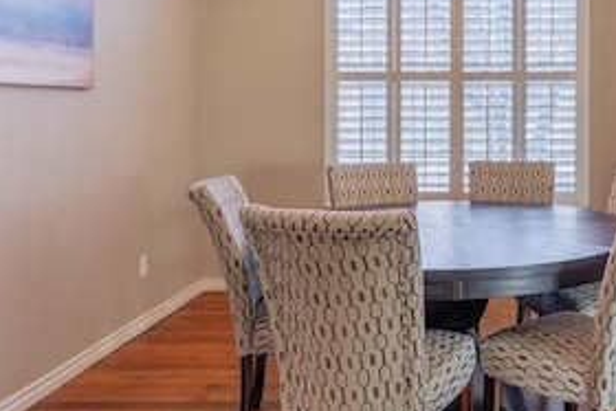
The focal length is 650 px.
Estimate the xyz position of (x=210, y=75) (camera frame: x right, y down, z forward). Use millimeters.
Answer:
(-642, -909, 4690)

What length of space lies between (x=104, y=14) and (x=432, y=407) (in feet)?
8.49

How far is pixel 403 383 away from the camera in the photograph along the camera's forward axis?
1812 mm

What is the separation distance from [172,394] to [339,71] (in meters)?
2.30

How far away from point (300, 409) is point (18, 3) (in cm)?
197

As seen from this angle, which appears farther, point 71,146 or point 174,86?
point 174,86

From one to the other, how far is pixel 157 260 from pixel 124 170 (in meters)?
0.69

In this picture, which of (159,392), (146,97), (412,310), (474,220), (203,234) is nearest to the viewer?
(412,310)

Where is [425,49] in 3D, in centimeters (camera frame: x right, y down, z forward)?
(81, -107, 436)

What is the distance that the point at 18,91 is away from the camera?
9.53 ft

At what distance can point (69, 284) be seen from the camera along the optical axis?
335cm

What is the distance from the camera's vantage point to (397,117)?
4456 millimetres

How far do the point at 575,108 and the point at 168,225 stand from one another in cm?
272

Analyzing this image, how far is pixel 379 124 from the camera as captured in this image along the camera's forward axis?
4.49 m

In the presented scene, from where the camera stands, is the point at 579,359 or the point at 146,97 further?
the point at 146,97

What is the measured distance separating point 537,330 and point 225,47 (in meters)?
3.18

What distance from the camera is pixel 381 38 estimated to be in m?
4.41

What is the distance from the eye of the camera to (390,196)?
3587 millimetres

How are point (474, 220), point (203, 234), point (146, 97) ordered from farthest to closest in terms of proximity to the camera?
1. point (203, 234)
2. point (146, 97)
3. point (474, 220)

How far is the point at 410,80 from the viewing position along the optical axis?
14.5 feet

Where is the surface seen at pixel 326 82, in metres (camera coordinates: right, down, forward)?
(0.14, -0.85, 4.52)

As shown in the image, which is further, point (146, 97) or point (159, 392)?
point (146, 97)

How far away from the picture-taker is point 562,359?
1.97 meters
